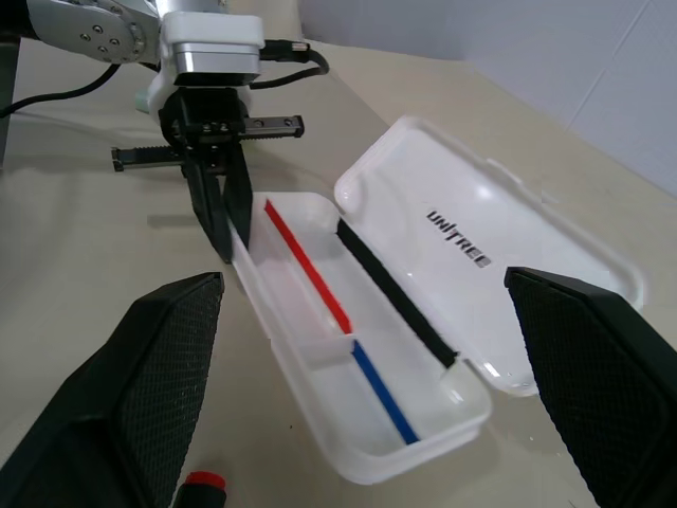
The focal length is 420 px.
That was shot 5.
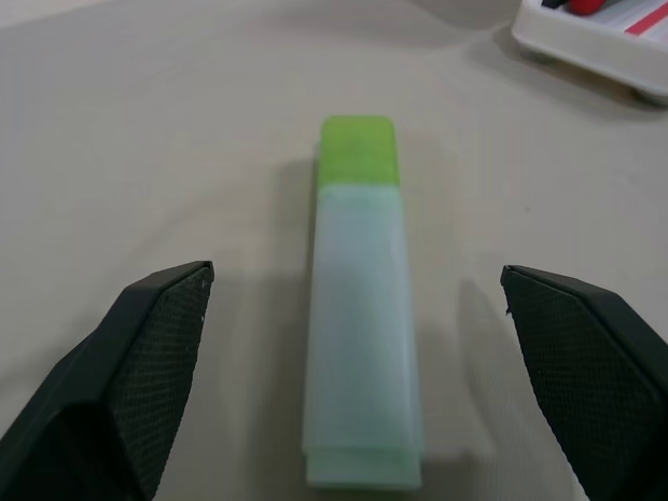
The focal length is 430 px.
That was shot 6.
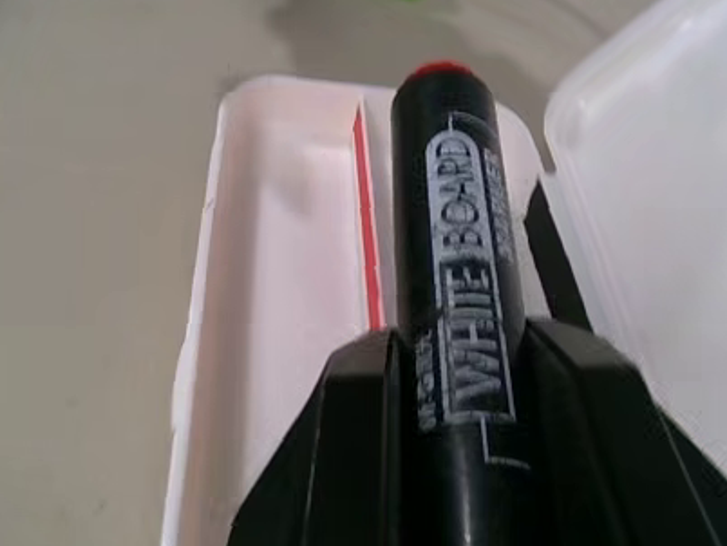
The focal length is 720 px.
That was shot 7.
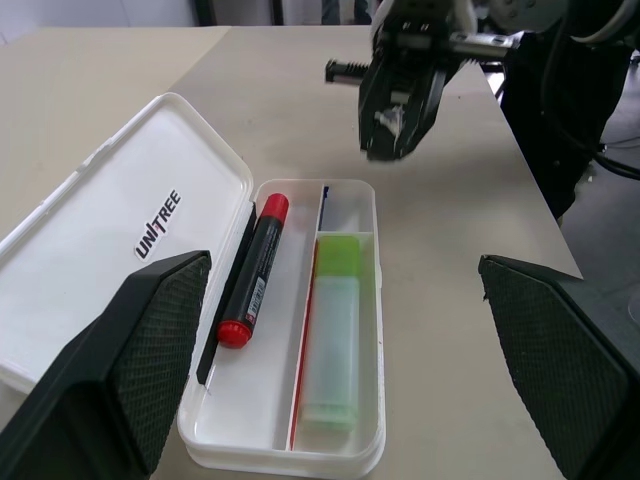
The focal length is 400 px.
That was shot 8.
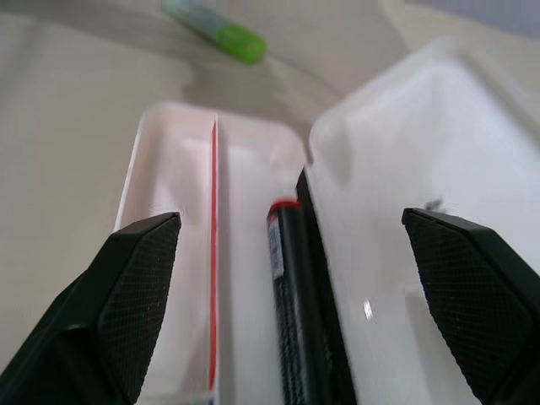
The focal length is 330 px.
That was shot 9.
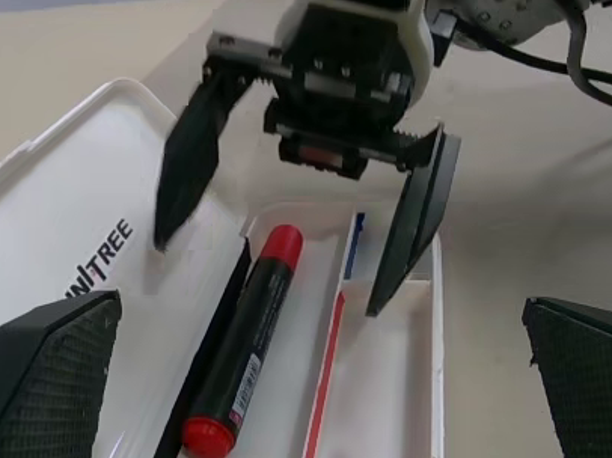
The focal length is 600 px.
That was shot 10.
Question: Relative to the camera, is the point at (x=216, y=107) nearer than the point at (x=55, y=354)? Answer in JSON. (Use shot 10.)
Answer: {"answer": false}

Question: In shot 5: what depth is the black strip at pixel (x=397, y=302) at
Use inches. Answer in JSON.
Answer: {"answer_in": 10.6}

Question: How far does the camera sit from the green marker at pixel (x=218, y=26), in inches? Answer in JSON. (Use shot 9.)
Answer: {"answer_in": 10.7}

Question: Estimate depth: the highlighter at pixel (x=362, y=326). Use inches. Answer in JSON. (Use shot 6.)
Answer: {"answer_in": 3.7}

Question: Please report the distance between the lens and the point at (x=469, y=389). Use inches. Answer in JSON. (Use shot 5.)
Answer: {"answer_in": 8.8}

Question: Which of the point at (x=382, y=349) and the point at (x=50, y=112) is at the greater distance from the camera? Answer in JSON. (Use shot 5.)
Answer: {"answer": "point at (x=50, y=112)"}

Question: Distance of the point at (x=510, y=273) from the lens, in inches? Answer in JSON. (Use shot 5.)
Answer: {"answer_in": 4.0}

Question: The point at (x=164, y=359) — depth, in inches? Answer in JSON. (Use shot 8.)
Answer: {"answer_in": 2.9}

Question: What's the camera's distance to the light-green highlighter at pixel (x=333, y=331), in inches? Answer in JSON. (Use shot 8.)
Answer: {"answer_in": 7.8}

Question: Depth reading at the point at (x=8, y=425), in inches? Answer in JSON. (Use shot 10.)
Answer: {"answer_in": 2.4}

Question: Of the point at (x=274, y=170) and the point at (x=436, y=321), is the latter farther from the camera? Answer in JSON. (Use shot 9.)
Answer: {"answer": false}

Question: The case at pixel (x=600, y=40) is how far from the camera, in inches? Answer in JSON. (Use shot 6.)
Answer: {"answer_in": 6.6}

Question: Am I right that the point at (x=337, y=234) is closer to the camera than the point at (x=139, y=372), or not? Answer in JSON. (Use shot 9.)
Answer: {"answer": false}

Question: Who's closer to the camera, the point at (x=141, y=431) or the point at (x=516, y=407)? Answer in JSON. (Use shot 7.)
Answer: {"answer": "point at (x=516, y=407)"}

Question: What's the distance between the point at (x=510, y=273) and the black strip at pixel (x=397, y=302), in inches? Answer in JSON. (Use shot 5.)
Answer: {"answer_in": 6.7}

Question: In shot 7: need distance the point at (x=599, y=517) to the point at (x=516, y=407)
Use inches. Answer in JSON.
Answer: {"answer_in": 0.7}

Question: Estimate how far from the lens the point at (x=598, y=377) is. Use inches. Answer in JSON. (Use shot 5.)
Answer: {"answer_in": 2.6}

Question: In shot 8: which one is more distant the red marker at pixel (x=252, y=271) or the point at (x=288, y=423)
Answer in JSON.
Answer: {"answer": "red marker at pixel (x=252, y=271)"}

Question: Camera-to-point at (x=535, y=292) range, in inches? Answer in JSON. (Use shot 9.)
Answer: {"answer_in": 2.4}

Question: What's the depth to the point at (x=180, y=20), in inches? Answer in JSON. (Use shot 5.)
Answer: {"answer_in": 8.0}

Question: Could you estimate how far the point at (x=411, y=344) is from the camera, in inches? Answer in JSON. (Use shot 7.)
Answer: {"answer_in": 3.4}

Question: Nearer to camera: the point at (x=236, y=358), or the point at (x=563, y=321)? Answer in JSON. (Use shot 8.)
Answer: {"answer": "point at (x=563, y=321)"}

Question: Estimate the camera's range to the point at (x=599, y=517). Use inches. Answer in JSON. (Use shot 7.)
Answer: {"answer_in": 2.4}

